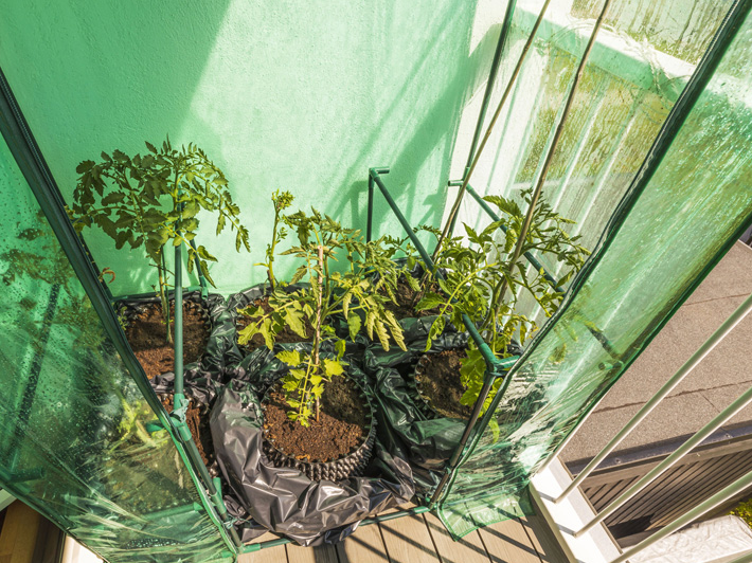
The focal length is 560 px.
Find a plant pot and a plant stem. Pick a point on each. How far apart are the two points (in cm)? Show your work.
Plant pot: pixel (329, 464), depth ≈ 138.5 cm
Plant stem: pixel (318, 324), depth ≈ 118.9 cm
Offset in the image plane ≈ 33.9 cm
Depth offset = 138.5 - 118.9 = 19.6 cm
Straight-line distance = √(offset in the image plane² + depth offset²) = √(33.9² + 19.6²) = 39.2 cm
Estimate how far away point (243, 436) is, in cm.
137.8
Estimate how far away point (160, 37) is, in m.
1.305
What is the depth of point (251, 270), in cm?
184.1
